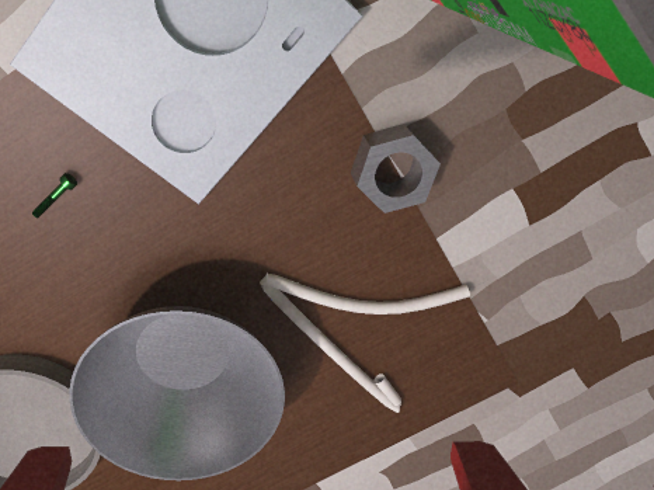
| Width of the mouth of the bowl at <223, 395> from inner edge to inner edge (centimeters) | 9.5 |
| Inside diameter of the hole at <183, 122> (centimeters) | 2.7 |
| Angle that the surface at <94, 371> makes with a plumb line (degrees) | 31 |
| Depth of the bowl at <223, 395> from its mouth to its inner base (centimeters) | 3.8 |
